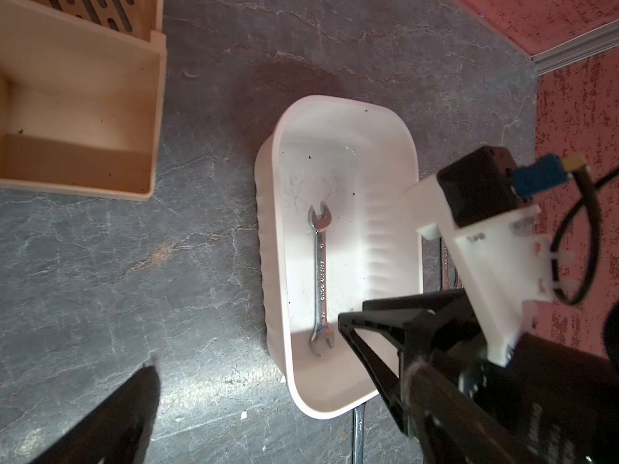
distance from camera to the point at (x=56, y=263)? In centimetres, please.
About 16.3 cm from the camera.

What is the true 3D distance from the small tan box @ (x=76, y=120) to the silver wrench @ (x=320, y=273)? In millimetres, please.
The distance is about 239 mm.

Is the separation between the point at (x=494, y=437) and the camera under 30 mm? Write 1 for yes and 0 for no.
0

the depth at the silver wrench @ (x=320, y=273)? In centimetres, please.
About 28.6 cm.

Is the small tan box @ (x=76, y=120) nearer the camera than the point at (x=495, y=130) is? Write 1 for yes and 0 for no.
1

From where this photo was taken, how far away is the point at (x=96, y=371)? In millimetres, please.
Looks like 177 mm.

